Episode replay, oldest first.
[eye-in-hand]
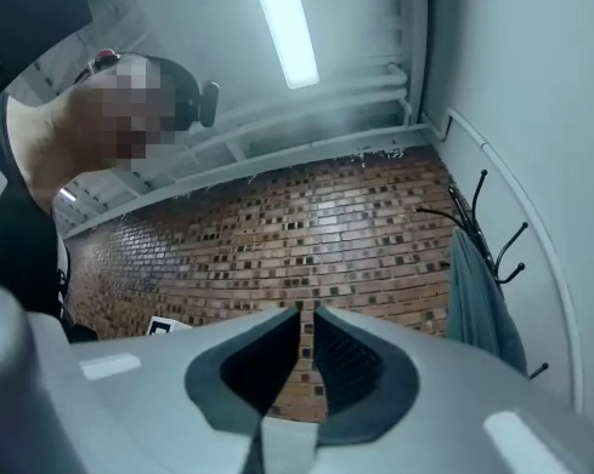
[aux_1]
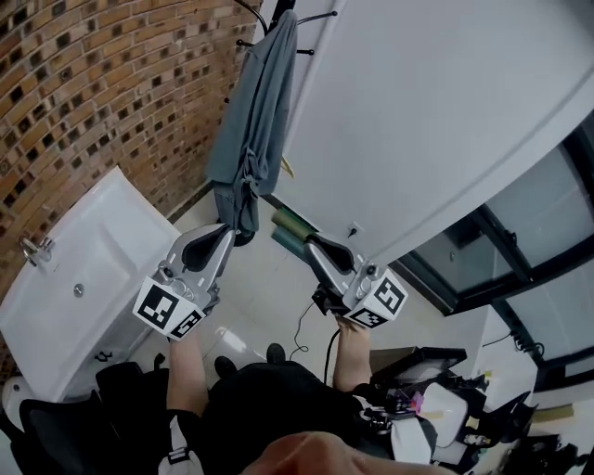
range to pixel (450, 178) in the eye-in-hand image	97 cm
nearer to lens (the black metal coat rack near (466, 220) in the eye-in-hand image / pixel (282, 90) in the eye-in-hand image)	the black metal coat rack near (466, 220) in the eye-in-hand image
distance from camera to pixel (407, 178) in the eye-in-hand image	108 cm
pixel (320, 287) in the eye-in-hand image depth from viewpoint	96 cm
